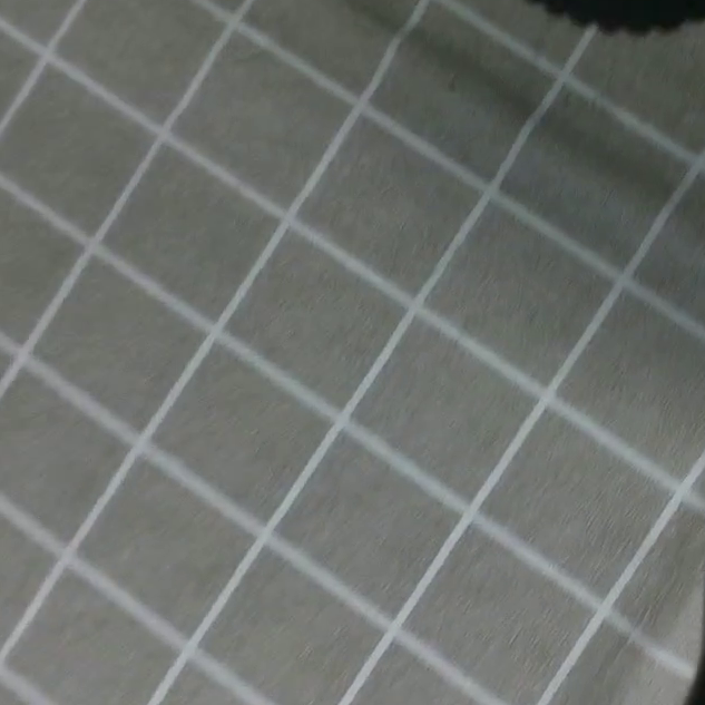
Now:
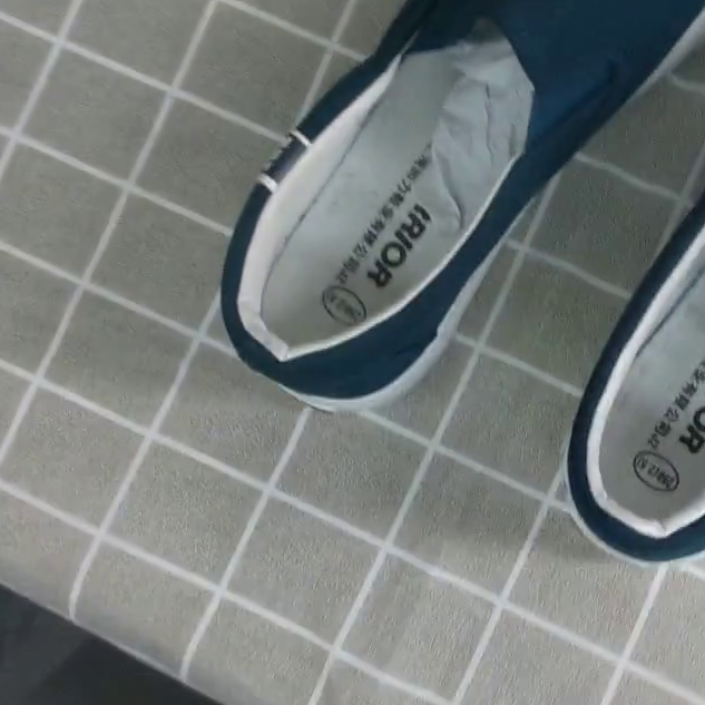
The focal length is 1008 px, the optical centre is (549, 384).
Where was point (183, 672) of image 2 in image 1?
out of view
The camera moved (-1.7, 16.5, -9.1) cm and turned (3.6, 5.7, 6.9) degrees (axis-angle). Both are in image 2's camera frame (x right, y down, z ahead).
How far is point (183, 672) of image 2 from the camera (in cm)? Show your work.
Same point in image 1: out of view, so can't triangulate
Estimated depth: about 37.5 cm
